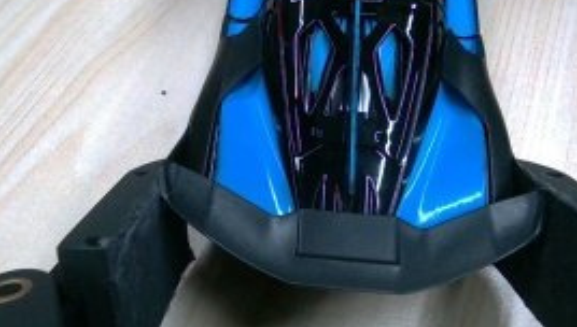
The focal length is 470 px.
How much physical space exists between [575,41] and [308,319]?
116 millimetres

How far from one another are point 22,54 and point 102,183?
0.054 m

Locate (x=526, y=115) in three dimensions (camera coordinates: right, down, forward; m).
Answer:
(0.067, -0.014, 0.129)

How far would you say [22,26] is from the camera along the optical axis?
147 millimetres

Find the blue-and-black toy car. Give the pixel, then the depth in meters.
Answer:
[352, 82], 0.083 meters

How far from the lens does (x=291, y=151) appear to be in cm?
8.1

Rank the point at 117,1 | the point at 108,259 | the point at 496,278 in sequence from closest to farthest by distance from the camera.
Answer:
the point at 108,259
the point at 496,278
the point at 117,1

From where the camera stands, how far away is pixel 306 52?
0.281 ft

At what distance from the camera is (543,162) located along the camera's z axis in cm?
12.2

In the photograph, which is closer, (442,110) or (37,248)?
(442,110)

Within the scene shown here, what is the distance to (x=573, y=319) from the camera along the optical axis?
0.072 meters

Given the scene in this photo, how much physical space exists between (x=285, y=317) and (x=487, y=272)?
0.049 meters

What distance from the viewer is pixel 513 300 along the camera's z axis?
4.17 inches

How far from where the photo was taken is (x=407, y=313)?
0.105 meters

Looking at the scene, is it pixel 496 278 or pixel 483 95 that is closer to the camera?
pixel 483 95

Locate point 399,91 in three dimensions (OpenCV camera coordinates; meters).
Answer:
(0.020, -0.013, 0.083)

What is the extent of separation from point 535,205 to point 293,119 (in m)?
0.043

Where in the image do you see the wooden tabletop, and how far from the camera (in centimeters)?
(5, 61), 14.1 centimeters

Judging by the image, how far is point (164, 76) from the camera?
13.7 cm
